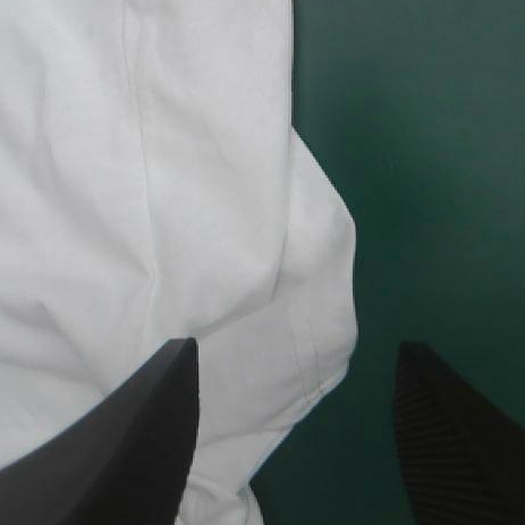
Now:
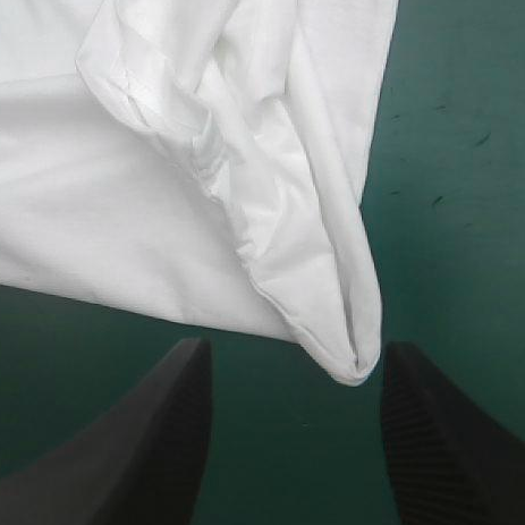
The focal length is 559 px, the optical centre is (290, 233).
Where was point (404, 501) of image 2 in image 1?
on the gripper
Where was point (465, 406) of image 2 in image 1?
on the gripper
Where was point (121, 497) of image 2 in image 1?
on the gripper
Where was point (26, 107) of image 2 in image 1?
out of view
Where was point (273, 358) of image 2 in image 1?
out of view
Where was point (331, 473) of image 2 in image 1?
out of view
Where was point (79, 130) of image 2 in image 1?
out of view
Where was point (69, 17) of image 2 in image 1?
out of view
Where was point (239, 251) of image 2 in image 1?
hidden
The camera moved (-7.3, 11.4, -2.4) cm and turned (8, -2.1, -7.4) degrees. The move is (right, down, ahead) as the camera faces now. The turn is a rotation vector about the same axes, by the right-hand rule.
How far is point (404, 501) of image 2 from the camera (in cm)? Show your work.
Same point in image 1: it moves with the camera, so can't triangulate
Depth by eye ≈ 10.4 cm
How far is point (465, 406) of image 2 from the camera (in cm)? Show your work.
Same point in image 1: it moves with the camera, so can't triangulate
Depth by eye ≈ 9.1 cm
